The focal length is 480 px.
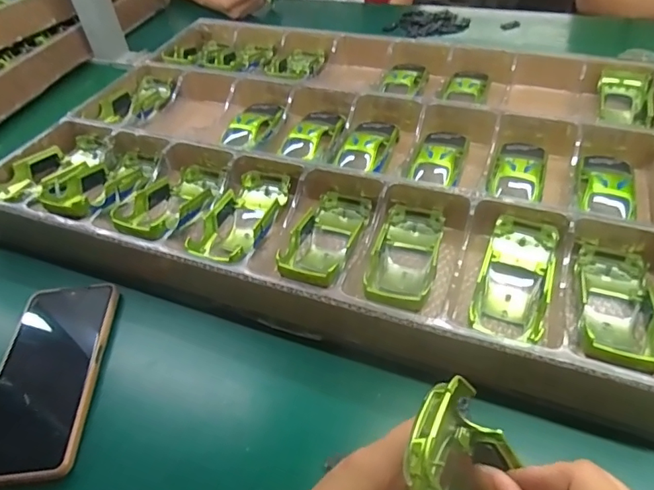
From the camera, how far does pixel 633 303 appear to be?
1.253ft

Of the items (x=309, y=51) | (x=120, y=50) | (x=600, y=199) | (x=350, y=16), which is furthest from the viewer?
(x=350, y=16)

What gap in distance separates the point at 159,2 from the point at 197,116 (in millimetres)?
420

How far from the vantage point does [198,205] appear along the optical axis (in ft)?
1.554

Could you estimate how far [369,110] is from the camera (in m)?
0.579

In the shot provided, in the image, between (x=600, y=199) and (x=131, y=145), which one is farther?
(x=131, y=145)

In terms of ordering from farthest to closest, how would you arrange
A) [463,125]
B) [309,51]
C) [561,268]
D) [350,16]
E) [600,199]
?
[350,16] > [309,51] > [463,125] > [600,199] > [561,268]

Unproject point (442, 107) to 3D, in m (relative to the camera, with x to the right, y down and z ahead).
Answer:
(0.132, -0.158, 0.549)

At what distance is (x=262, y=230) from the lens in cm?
44.2

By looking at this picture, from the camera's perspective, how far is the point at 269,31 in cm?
73.6

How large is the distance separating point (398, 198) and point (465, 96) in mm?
218

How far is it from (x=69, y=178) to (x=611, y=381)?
0.512m

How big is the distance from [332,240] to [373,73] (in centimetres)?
36.1

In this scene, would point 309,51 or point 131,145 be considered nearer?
point 131,145

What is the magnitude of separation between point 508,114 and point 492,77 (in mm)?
134

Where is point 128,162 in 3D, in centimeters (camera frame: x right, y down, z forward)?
(-22.9, -9.6, 55.4)

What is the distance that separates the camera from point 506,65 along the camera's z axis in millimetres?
614

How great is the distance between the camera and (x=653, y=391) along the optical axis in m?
0.297

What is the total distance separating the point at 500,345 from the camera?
1.067 feet

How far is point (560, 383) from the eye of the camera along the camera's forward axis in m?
0.317

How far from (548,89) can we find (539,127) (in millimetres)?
127

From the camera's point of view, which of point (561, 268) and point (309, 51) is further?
point (309, 51)

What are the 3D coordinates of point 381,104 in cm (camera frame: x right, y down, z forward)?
(6.5, -16.7, 57.0)
